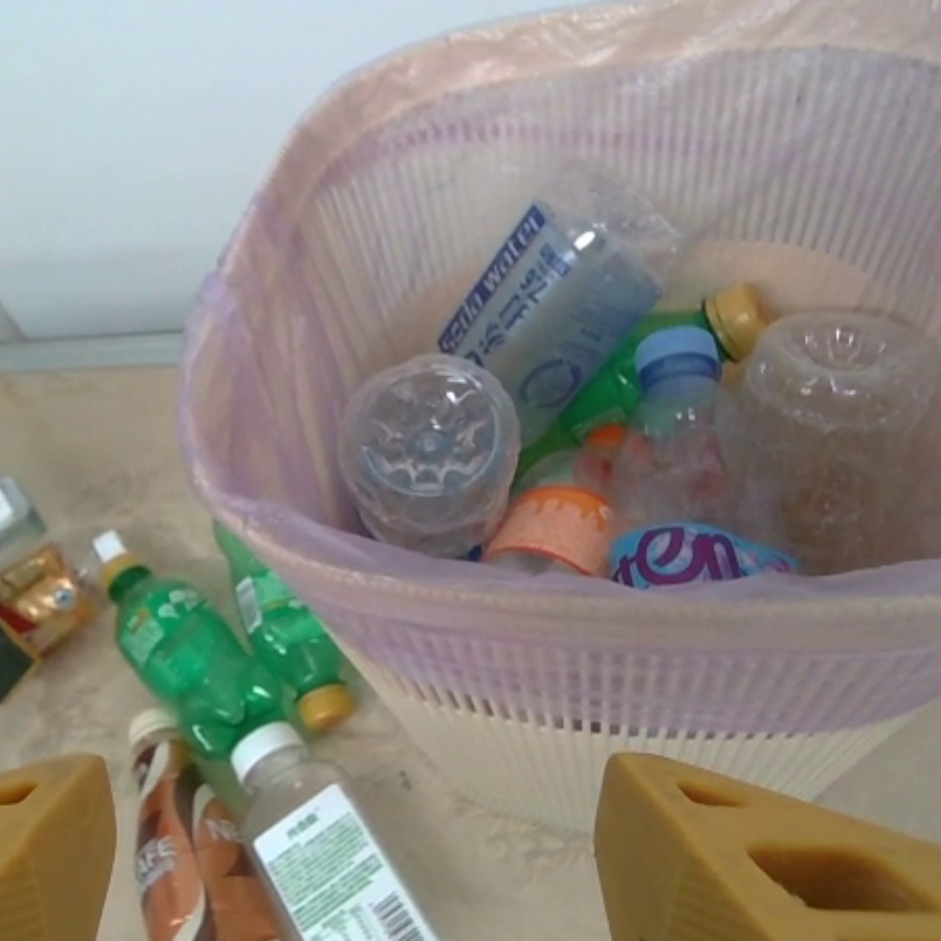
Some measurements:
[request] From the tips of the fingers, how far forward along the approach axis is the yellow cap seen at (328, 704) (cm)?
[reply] The yellow cap seen at (328, 704): 29.3 centimeters.
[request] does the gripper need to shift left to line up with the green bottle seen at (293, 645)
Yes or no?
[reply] yes
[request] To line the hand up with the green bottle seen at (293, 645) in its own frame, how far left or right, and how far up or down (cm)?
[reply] It's 3.7 centimeters left and 21.8 centimeters down.
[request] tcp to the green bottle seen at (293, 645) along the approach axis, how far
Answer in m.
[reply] About 0.316 meters along the axis.
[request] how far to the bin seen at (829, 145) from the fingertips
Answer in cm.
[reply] Something like 31.5 centimeters.
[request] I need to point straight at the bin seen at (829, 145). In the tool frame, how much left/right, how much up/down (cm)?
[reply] To center the bin seen at (829, 145) on the tool axis, the gripper moves 17.2 centimeters right and 5.3 centimeters up.
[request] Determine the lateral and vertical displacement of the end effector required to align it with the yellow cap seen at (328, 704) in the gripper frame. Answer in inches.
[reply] It's 0.6 inches left and 9.5 inches down in the gripper's frame.
